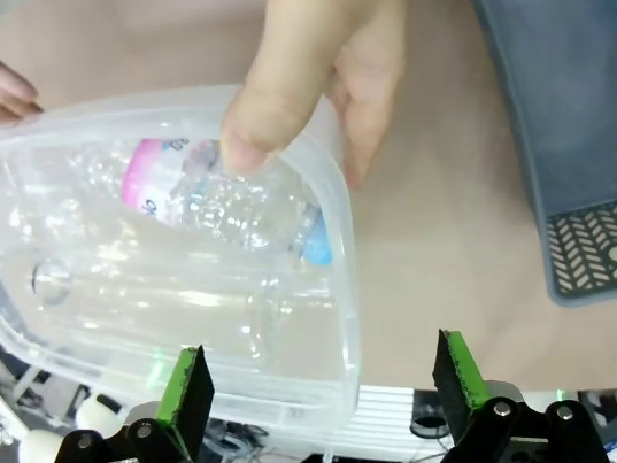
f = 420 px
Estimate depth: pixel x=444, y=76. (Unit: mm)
Around 331 millimetres.
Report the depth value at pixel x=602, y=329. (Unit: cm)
Roughly 42.3 centimetres from the viewpoint.
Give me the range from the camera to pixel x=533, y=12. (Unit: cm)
The camera is 27.9 centimetres from pixel x=533, y=12.
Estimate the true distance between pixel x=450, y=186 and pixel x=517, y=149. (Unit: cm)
approx 7.4 centimetres
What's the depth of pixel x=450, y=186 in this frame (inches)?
Its depth is about 15.1 inches.
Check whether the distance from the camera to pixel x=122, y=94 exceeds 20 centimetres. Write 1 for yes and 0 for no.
1
